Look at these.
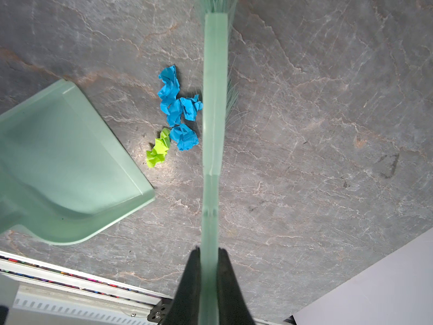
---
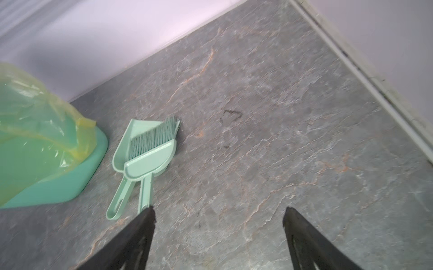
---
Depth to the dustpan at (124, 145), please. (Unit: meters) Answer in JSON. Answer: {"answer_m": 0.367}
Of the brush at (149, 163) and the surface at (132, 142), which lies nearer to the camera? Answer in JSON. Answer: {"answer": "brush at (149, 163)"}
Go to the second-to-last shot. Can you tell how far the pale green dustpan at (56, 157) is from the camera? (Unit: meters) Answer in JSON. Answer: {"answer_m": 0.185}
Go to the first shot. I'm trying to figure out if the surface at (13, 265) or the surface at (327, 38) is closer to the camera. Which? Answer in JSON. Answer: {"answer": "surface at (327, 38)"}
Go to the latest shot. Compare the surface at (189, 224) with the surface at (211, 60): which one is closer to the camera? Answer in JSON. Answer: {"answer": "surface at (189, 224)"}
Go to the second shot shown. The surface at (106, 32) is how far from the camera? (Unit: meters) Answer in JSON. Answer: {"answer_m": 0.418}
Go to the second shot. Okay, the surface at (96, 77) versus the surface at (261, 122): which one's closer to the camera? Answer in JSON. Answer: {"answer": "surface at (261, 122)"}
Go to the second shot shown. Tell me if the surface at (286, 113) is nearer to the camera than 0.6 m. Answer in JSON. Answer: {"answer": true}
